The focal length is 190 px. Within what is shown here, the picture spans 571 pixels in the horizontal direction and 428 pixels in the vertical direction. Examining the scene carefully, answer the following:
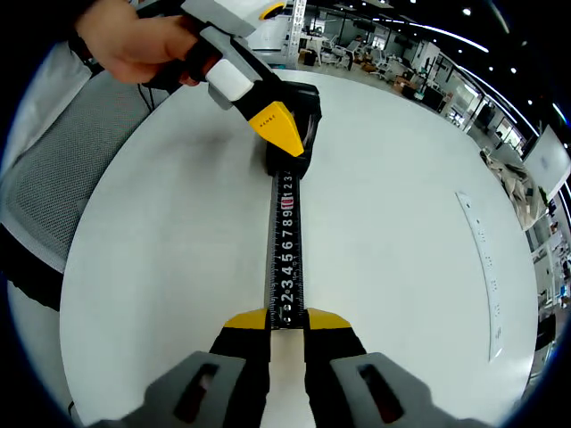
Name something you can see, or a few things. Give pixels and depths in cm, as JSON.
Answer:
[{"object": "black blade", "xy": [285, 259], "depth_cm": 13.0}]

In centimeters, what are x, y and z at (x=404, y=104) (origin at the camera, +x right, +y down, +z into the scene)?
(35.6, -35.6, 41.8)

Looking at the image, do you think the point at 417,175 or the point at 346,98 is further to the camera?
the point at 346,98

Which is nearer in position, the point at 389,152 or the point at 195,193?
the point at 195,193

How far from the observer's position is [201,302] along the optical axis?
4.79 inches

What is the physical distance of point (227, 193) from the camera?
0.174 metres

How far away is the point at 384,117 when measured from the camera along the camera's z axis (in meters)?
0.320

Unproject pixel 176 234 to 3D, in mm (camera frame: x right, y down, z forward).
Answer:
(-100, 12, 146)

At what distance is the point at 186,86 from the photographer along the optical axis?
0.336 metres

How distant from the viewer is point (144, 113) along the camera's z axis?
0.865ft

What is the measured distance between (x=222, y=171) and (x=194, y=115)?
16.1 cm

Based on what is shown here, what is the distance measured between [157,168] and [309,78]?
0.436 meters

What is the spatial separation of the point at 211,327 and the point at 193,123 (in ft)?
0.897

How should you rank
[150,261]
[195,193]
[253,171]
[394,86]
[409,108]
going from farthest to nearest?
[394,86], [409,108], [253,171], [195,193], [150,261]

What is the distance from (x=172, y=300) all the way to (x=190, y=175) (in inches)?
5.12

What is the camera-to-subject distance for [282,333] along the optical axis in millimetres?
118

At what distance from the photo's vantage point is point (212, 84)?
100mm

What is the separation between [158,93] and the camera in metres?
0.282
